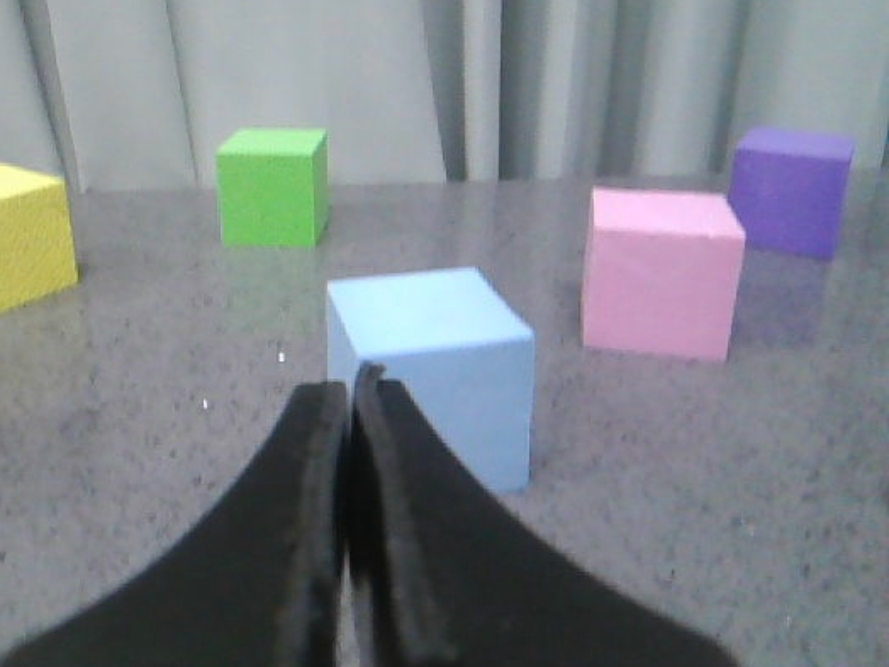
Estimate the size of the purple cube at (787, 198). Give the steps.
Physical size ≈ 7.6 cm
Edge pixels: (779, 250), (798, 131)
Size in the image = √((798 - 779)² + (250 - 131)²) = 121 px
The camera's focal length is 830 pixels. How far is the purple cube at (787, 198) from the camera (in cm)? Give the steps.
Distance from the camera = focal length × physical size / size in the image = 830 × 7.6 / 121 = 52.1 cm
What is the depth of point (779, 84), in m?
0.672
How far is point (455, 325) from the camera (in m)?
0.288
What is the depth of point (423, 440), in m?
0.101
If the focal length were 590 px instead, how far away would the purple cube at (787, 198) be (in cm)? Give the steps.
Distance from the camera = focal length × physical size / size in the image = 590 × 7.6 / 121 = 37.1 cm
